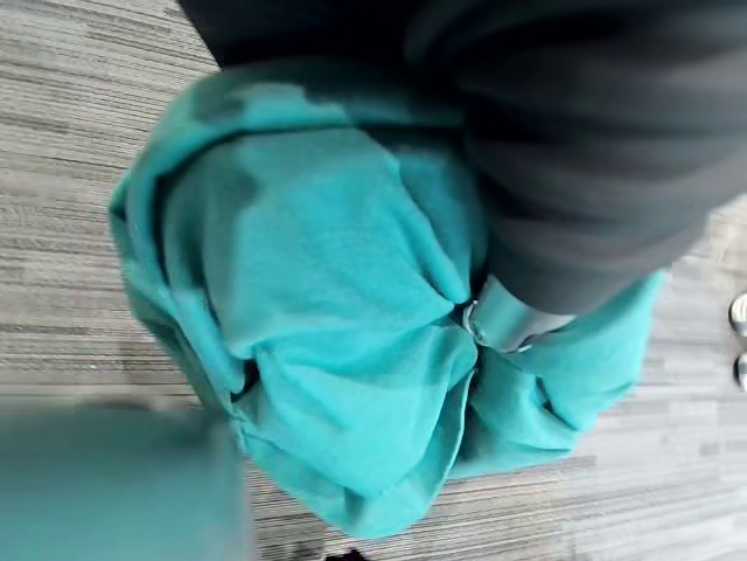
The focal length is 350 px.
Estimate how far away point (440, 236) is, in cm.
8.2
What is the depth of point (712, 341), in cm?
95.3
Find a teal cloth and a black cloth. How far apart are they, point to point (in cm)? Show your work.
Teal cloth: pixel (299, 224), depth ≈ 7.5 cm
Black cloth: pixel (605, 134), depth ≈ 5.7 cm
Difference across the image ≈ 5.5 cm
Depth difference = 7.5 − 5.7 = 1.8 cm
Total distance = √(difference across the image² + depth difference²) = √(5.5² + 1.8²) = 5.8 cm
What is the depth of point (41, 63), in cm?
51.0
